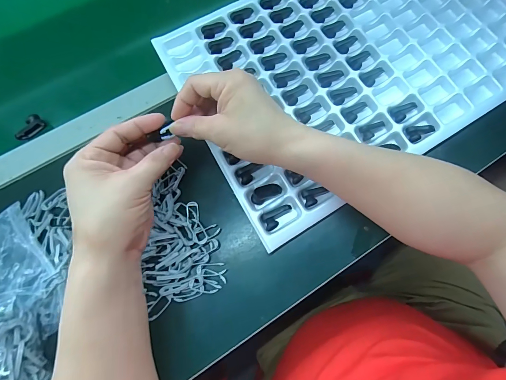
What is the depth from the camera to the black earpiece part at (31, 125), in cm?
38.2
